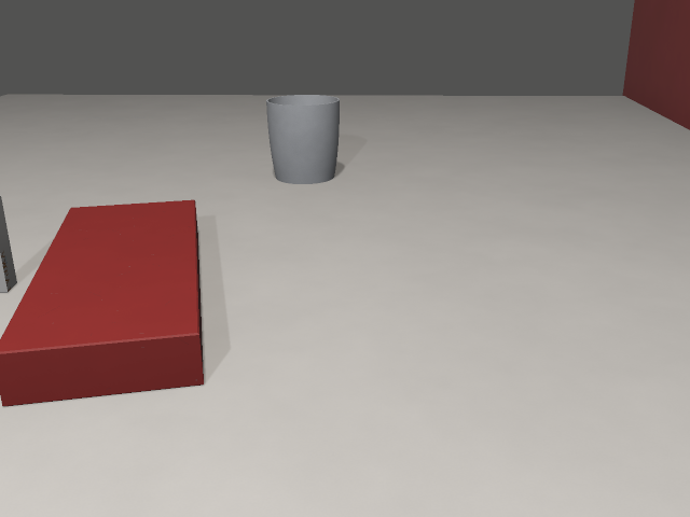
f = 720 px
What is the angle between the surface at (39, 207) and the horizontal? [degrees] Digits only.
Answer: 0
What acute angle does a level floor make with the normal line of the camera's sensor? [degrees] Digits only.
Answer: 21
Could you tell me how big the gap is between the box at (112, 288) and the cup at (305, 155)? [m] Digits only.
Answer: 0.160
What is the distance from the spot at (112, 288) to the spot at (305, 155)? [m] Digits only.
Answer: 0.332
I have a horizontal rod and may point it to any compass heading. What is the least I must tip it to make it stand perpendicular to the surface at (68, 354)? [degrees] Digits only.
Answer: 0
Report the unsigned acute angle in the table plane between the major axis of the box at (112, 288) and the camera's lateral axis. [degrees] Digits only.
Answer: 79
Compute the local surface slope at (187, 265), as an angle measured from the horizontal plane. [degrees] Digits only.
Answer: 0
